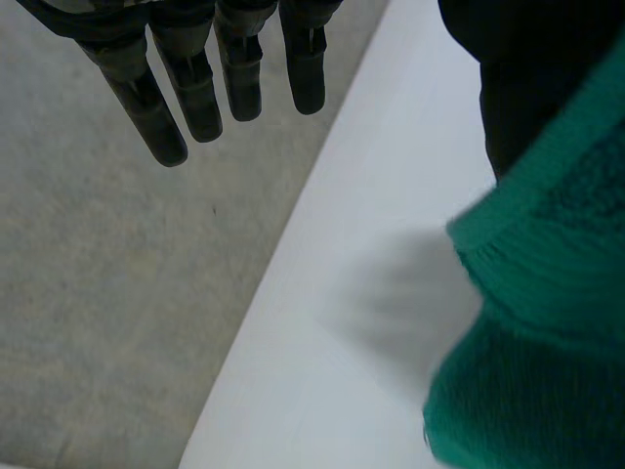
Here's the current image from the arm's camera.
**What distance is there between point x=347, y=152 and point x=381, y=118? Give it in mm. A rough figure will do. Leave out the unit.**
65

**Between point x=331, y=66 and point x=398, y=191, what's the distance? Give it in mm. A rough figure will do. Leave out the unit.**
352

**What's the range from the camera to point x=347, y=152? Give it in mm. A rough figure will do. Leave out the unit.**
475

